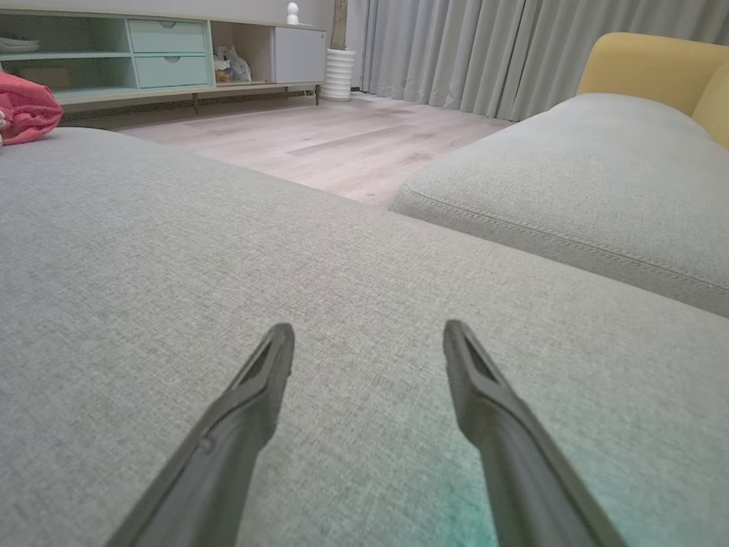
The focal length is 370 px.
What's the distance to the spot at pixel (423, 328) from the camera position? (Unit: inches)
Around 6.1 in.
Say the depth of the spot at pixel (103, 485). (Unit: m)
Around 0.088 m.
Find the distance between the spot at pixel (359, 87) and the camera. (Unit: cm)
Around 386.3 cm.
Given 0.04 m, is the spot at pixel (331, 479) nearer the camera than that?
No.
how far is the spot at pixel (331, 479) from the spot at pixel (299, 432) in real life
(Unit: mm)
Around 17 mm.
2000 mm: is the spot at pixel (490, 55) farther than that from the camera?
Yes.
